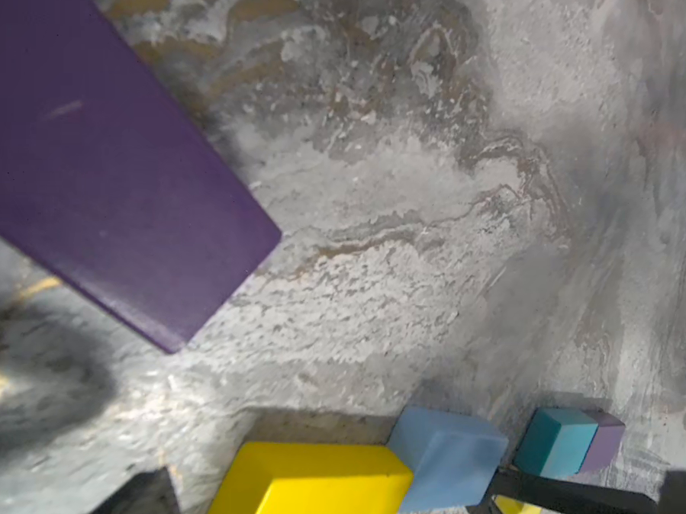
> the surface at (x=157, y=375) vs the surface at (x=91, y=62), which is further away
The surface at (x=157, y=375)
> Depth estimate for the surface at (x=307, y=232), please.
12.5 centimetres
> Measure how far the surface at (x=91, y=62) and the surface at (x=157, y=375) are from each other.
6.4 centimetres
> From this vantage point, how far off is the surface at (x=111, y=12)?
8.5 centimetres
> At what distance from the camera does the surface at (x=310, y=195) appear?
12.1 centimetres
> What's the range from the camera to the surface at (x=626, y=123)?
20.9 centimetres
